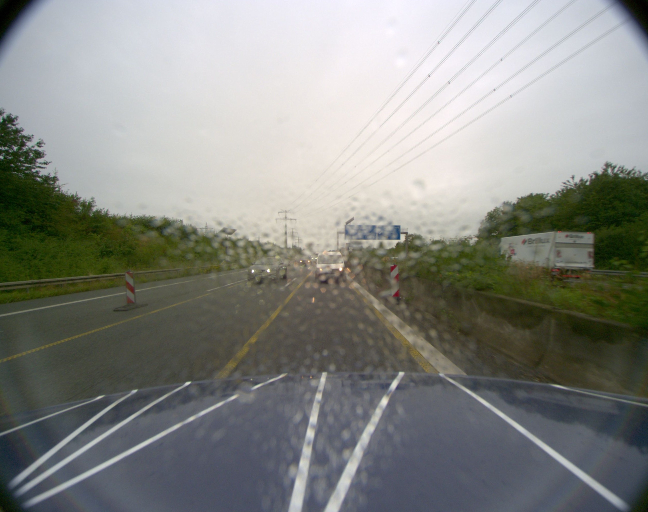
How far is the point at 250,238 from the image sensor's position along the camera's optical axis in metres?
72.6

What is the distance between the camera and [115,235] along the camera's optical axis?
21.3 meters

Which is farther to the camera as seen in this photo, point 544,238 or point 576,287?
point 544,238

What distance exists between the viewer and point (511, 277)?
13.4ft

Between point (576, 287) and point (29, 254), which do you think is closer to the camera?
point (576, 287)

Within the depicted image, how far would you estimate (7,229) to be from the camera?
13492 mm

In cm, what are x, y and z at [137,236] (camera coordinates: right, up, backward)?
(-2130, 251, -2577)

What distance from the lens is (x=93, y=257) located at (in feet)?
50.8

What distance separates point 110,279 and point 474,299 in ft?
60.2

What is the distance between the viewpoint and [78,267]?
1500cm

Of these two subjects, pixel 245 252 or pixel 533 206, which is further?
pixel 245 252

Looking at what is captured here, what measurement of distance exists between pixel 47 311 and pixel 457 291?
12791 millimetres

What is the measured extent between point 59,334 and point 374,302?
27.3ft

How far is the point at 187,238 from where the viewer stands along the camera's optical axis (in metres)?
35.4

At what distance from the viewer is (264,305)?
785cm

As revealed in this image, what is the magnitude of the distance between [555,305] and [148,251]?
30356mm

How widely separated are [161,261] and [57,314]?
62.8 feet

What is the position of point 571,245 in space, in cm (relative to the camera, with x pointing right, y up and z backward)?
(1462, 75, -1353)

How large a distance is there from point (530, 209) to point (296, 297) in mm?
42829

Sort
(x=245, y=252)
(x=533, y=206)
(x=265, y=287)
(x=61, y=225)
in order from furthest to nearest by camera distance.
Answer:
1. (x=245, y=252)
2. (x=533, y=206)
3. (x=61, y=225)
4. (x=265, y=287)

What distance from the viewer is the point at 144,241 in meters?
26.7

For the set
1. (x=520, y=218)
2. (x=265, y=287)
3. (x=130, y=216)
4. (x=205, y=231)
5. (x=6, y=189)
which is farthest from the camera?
(x=205, y=231)

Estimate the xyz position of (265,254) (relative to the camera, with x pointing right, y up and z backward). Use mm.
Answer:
(-18844, 1152, -71830)
